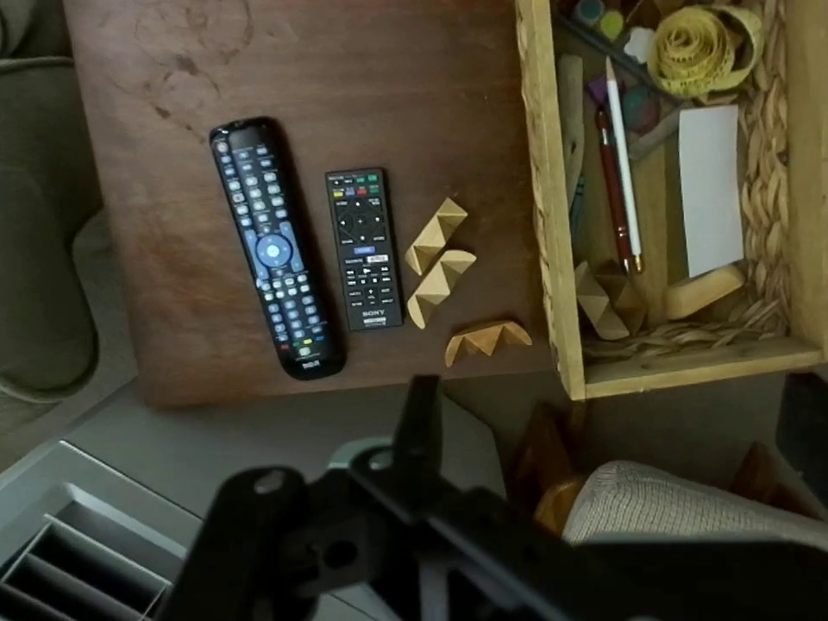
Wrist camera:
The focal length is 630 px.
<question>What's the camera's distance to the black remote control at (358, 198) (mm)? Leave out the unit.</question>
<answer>501</answer>
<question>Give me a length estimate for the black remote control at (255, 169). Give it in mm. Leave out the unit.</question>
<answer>212</answer>
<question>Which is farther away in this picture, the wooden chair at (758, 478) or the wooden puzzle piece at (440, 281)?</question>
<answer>wooden chair</answer>
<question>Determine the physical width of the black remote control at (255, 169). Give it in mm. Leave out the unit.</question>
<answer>51</answer>
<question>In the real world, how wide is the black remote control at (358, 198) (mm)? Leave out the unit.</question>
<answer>45</answer>
